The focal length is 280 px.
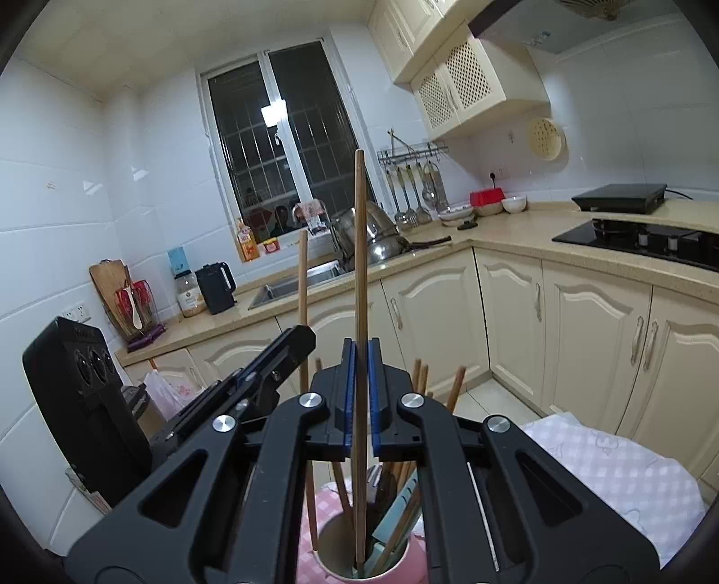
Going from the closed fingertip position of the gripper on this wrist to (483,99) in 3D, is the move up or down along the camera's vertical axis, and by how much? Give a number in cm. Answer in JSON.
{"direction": "up", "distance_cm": 82.9}

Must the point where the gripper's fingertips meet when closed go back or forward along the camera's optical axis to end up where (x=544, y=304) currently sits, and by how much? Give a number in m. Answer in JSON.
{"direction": "forward", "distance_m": 0.649}

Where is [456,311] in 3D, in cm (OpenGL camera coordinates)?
(41.7, -15.4, -117.2)

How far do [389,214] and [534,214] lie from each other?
842 mm

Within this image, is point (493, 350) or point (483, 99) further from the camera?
point (493, 350)

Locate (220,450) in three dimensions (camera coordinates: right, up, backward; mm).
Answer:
(-37, -45, -54)

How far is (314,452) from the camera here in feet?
0.218

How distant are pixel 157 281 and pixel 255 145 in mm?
988

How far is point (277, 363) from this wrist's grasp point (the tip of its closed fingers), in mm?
49

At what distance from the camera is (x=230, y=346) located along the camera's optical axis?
1.002 metres

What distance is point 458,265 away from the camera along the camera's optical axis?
1130 millimetres

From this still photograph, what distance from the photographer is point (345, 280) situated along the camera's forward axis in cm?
105.7

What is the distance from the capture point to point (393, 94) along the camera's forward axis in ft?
4.861

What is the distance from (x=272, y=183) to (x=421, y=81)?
3.630 feet

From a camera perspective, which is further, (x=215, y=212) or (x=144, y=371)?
(x=215, y=212)

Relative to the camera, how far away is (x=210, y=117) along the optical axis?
1.361 meters

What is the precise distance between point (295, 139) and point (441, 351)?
56.87 inches

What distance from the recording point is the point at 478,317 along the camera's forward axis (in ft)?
3.960

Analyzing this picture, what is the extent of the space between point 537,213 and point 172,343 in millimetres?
1815

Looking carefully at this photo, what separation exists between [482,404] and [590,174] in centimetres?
120.8

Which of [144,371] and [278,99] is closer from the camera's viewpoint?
[144,371]

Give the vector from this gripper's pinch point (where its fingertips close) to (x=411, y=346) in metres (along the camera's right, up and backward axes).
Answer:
(0.210, -0.262, -1.028)

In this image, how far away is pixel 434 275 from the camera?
111.7 centimetres

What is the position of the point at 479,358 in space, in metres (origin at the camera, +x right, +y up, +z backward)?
(0.588, -0.412, -1.267)

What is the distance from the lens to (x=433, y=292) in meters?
1.130
